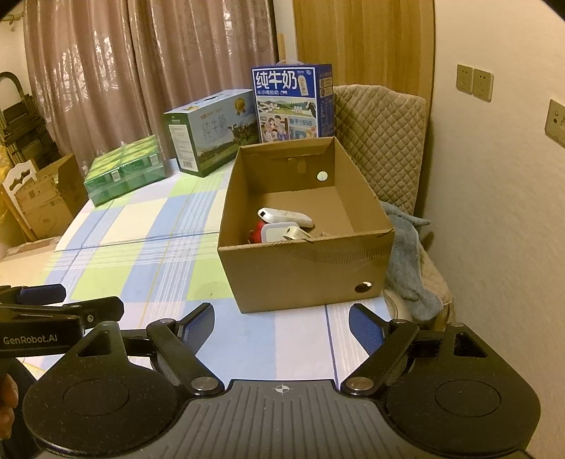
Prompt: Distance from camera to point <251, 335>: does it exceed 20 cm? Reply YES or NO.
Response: YES

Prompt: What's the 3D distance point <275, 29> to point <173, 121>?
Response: About 106.1 cm

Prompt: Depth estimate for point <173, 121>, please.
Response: About 65.2 cm

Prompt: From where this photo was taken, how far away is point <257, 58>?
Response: About 134.6 cm

